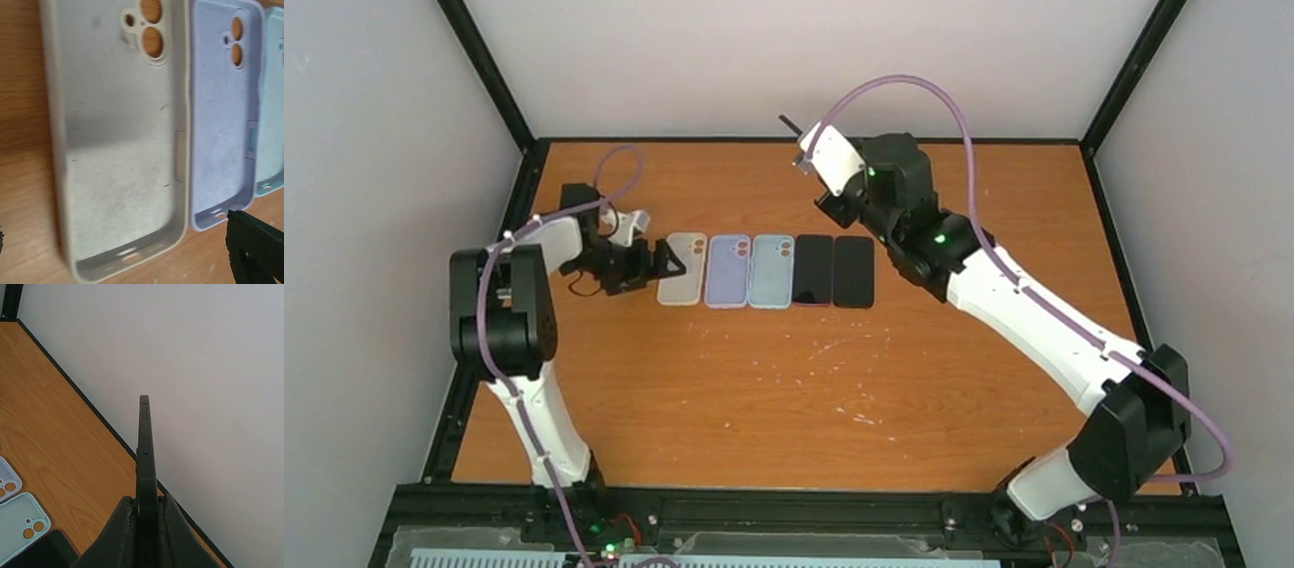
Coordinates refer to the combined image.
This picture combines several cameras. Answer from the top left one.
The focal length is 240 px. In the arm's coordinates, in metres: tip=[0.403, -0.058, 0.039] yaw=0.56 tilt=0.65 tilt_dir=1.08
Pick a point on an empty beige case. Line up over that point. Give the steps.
Empty beige case: pixel (120, 132)
Where the gripper would land: (84, 205)
Error right in the image ≈ 0.020 m
Error up in the image ≈ 0.034 m
Image right, in the arm's axes = (cos(yaw), sin(yaw)) = (cos(0.56), sin(0.56)) = (0.847, 0.531)
Image up, in the arm's axes = (-sin(yaw), cos(yaw)) = (-0.531, 0.847)
Move = error right × image right + error up × image up = 0.020 × (0.847, 0.531) + 0.034 × (-0.531, 0.847) = (-0.001, 0.039) m
New position = tip + move = (0.403, -0.058) + (-0.001, 0.039) = (0.402, -0.019) m
Length of the move = √((-0.001)² + 0.039²) = 0.039 m
Lined up already (within 0.02 m)? 0.039 ≥ 0.02, so no
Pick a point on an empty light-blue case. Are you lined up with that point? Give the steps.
Empty light-blue case: pixel (281, 95)
Where the gripper would land: (84, 205)
Error right in the image ≈ 0.198 m
Error up in the image ≈ 0.059 m
Image right, in the arm's axes = (cos(yaw), sin(yaw)) = (cos(0.56), sin(0.56)) = (0.847, 0.531)
Image up, in the arm's axes = (-sin(yaw), cos(yaw)) = (-0.531, 0.847)
Move = error right × image right + error up × image up = 0.198 × (0.847, 0.531) + 0.059 × (-0.531, 0.847) = (0.136, 0.155) m
New position = tip + move = (0.403, -0.058) + (0.136, 0.155) = (0.539, 0.097) m
Length of the move = √(0.136² + 0.155²) = 0.206 m
Lined up (within 0.02 m)? 0.206 ≥ 0.02, so no
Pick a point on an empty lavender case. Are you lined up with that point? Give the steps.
Empty lavender case: pixel (223, 107)
Where the gripper would land: (84, 205)
Error right in the image ≈ 0.109 m
Error up in the image ≈ 0.047 m
Image right, in the arm's axes = (cos(yaw), sin(yaw)) = (cos(0.56), sin(0.56)) = (0.847, 0.531)
Image up, in the arm's axes = (-sin(yaw), cos(yaw)) = (-0.531, 0.847)
Move = error right × image right + error up × image up = 0.109 × (0.847, 0.531) + 0.047 × (-0.531, 0.847) = (0.067, 0.098) m
New position = tip + move = (0.403, -0.058) + (0.067, 0.098) = (0.470, 0.040) m
Length of the move = √(0.067² + 0.098²) = 0.119 m
Lined up (within 0.02 m)? 0.119 ≥ 0.02, so no
